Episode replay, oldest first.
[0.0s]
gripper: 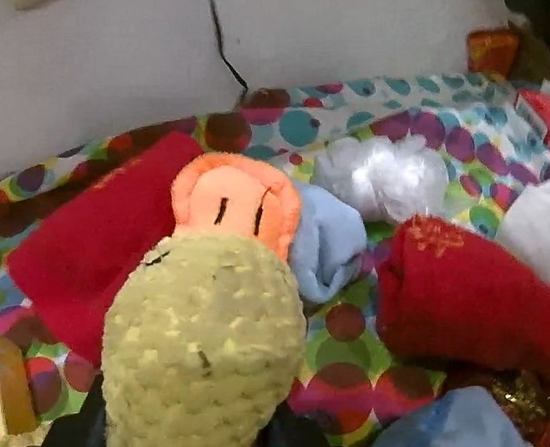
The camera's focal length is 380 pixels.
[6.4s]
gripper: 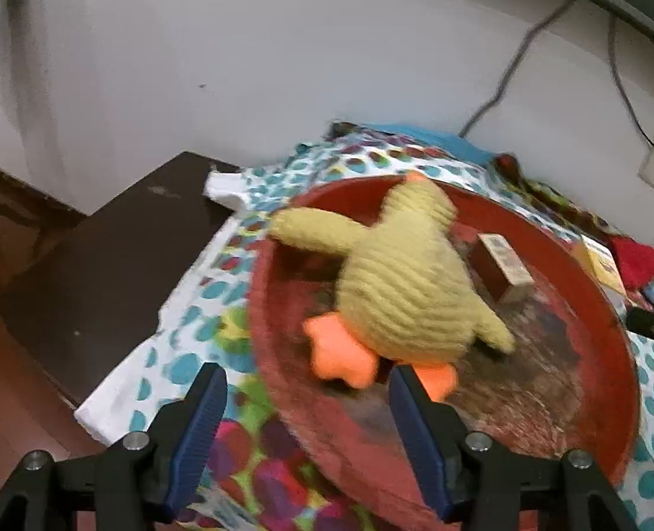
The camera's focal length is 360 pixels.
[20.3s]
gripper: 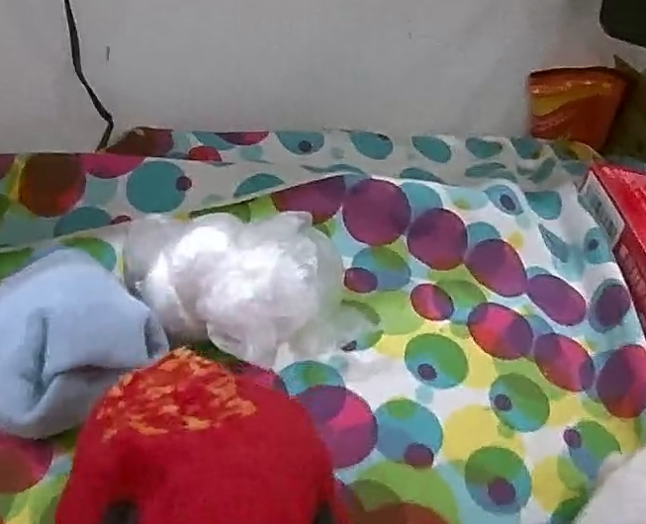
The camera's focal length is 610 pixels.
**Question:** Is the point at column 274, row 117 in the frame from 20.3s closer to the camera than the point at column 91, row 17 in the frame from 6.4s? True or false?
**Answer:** True.

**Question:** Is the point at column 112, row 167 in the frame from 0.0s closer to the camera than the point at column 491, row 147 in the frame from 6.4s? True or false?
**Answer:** True.

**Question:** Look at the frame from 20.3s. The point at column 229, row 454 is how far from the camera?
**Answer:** Approx. 10.9 centimetres.

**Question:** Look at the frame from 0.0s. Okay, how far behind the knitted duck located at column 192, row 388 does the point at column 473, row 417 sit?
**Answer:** Approx. 3.5 centimetres.

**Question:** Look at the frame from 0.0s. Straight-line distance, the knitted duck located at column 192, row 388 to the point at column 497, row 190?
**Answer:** Approx. 23.5 centimetres.

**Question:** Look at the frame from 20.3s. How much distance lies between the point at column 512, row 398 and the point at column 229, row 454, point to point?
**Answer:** Approx. 13.0 centimetres.

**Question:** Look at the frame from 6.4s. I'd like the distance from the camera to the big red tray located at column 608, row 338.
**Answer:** Approx. 25.6 centimetres.

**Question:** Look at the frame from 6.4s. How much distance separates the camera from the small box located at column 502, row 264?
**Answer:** Approx. 28.8 centimetres.

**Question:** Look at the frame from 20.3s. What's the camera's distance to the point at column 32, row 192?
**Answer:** Approx. 22.7 centimetres.

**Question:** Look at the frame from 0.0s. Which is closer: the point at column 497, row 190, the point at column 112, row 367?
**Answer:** The point at column 112, row 367.

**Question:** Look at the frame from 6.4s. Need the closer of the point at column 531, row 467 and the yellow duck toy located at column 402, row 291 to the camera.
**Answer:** The point at column 531, row 467.

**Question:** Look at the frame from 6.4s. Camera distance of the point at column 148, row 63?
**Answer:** Approx. 58.4 centimetres.

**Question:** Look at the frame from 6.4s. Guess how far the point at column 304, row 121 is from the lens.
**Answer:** Approx. 56.3 centimetres.

